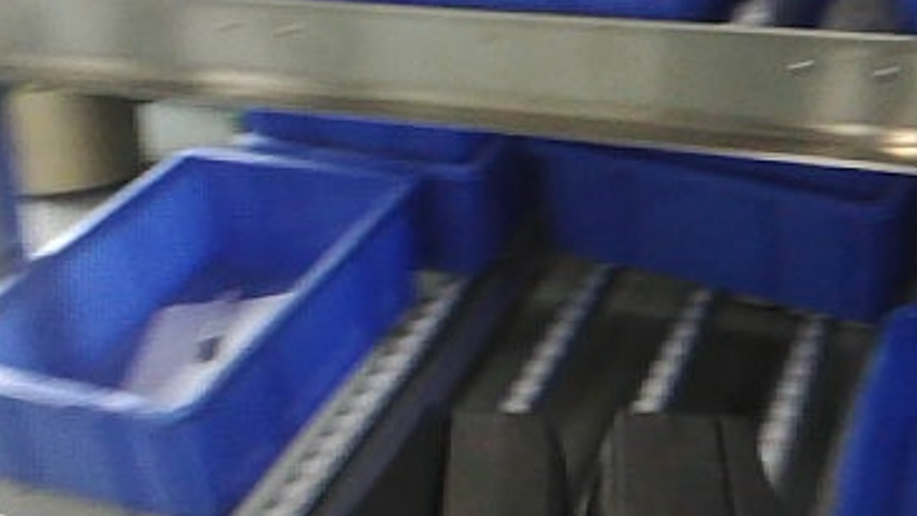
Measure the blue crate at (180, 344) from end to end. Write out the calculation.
Physical size ≈ 52.8 cm
Edge pixels: (18, 478), (386, 176)
Size in the image = sqrt((386 - 18)^2 + (478 - 176)^2) = 476 px
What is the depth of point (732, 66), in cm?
84.8
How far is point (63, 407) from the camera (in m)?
1.24
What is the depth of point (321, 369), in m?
1.36
